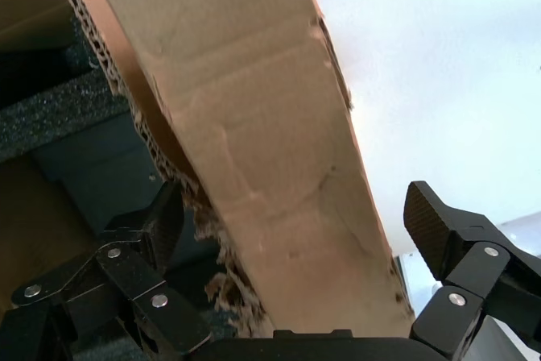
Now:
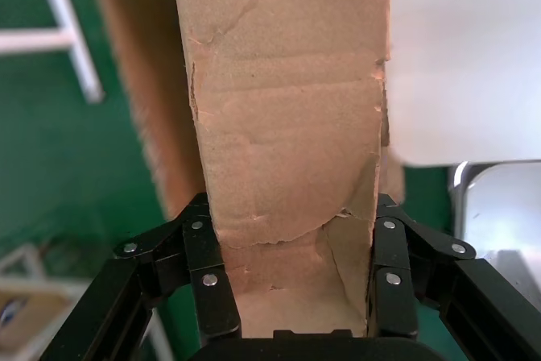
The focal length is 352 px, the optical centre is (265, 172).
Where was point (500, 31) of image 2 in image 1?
[393, 93]
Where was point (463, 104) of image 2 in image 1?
[372, 188]
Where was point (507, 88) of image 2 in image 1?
[419, 158]
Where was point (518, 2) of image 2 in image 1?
[404, 54]
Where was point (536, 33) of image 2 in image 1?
[435, 87]
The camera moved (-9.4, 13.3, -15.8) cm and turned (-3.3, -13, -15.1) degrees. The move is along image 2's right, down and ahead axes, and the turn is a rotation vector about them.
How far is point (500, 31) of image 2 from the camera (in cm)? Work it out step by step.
Match in image 1: (393, 93)
Lens distortion: small
Without the rotation = (393, 93) rotated by (3.3, 13, 15.1) degrees = (518, 113)
Shift in y = 113 − 31 = 82 px
Pixels from centre = 113 − 172 = -59 px
Depth = (focal length × move down − pixels from centre × move ahead) ÷ shift = (352 × 13.3 − (-59) × (-15.8)) ÷ 82 = (4681.6 − 932.2) ÷ 82 = 3749.4 ÷ 82 = 45.7 cm
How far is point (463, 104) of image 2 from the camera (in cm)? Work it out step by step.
Match in image 1: (372, 188)
Lens distortion: small
Without the rotation = (372, 188) rotated by (3.3, 13, 15.1) degrees = (460, 210)
Shift in y = 210 − 104 = 106 px
Pixels from centre = 210 − 172 = 38 px
Depth = (focal length × move down − pixels from centre × move ahead) ÷ shift = (352 × 13.3 − 38 × (-15.8)) ÷ 106 = (4681.6 − (-600.4)) ÷ 106 = 5282 ÷ 106 = 49.8 cm
